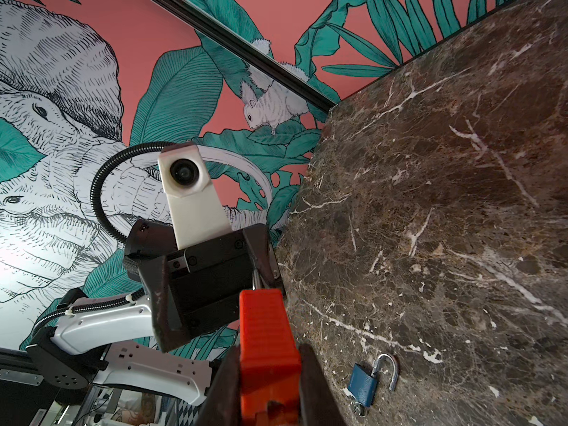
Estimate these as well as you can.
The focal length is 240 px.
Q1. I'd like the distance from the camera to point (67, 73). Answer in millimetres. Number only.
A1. 593

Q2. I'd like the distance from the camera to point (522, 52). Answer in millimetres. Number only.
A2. 327

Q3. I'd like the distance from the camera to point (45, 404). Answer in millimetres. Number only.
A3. 658

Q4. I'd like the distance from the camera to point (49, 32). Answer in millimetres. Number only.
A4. 576

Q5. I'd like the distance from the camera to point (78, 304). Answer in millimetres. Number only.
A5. 333

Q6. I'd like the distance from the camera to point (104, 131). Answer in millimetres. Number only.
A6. 631

